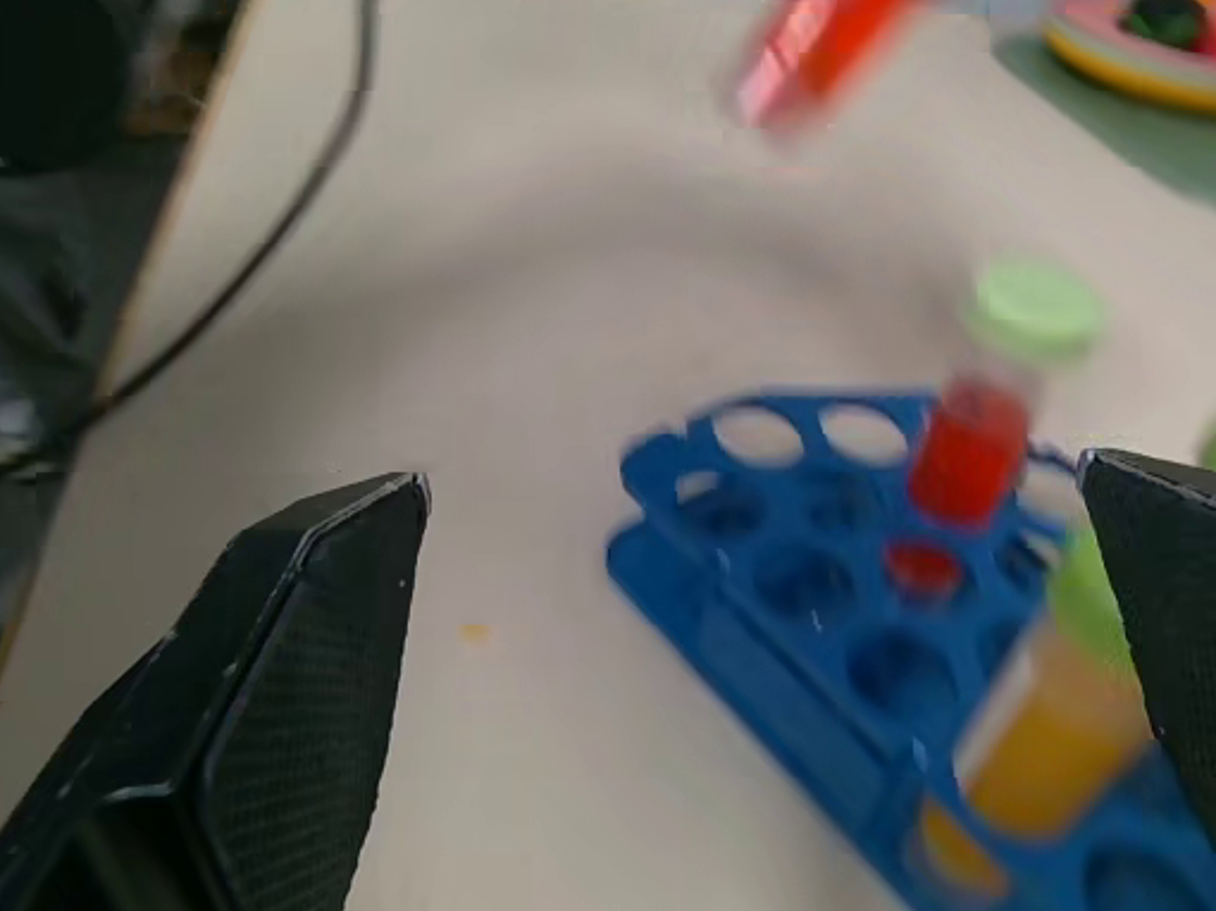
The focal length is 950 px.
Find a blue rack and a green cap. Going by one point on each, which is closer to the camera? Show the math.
Blue rack: pixel (757, 564), depth ≈ 25.7 cm
Green cap: pixel (1035, 313), depth ≈ 23.1 cm
Comparison: 23.1 < 25.7
Answer: green cap
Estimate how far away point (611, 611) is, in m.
0.29
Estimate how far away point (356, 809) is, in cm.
7.7
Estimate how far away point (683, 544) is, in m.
0.26
